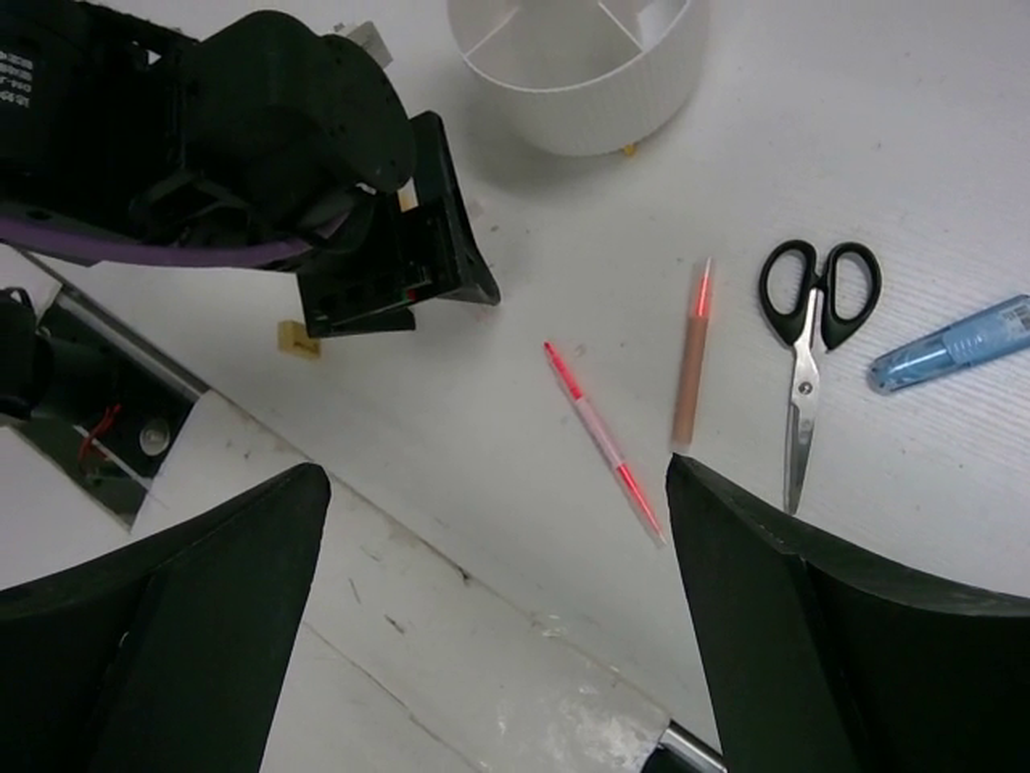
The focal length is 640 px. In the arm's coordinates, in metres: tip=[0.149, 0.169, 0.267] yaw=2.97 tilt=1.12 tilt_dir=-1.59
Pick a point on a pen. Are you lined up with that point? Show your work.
Pen: at (591, 419)
Where the gripper would land if lowered vertically: (639, 507)
Offset right in the picture ≈ -0.025 m
Offset up in the picture ≈ 0.053 m
Picture right, in the arm's axes = (cos(yaw), sin(yaw)) = (cos(2.97), sin(2.97)) = (-0.985, 0.171)
Picture up, in the arm's axes = (-sin(yaw), cos(yaw)) = (-0.171, -0.985)
Move = offset right × picture right + offset up × picture up = -0.025 × (-0.985, 0.171) + 0.053 × (-0.171, -0.985) = (0.016, -0.056) m
Target = tip + move = (0.149, 0.169) + (0.016, -0.056) = (0.165, 0.113) m
Distance to move = √(0.016² + (-0.056)²) = 0.058 m
Lined up (within 0.02 m)? 0.058 ≥ 0.02, so no
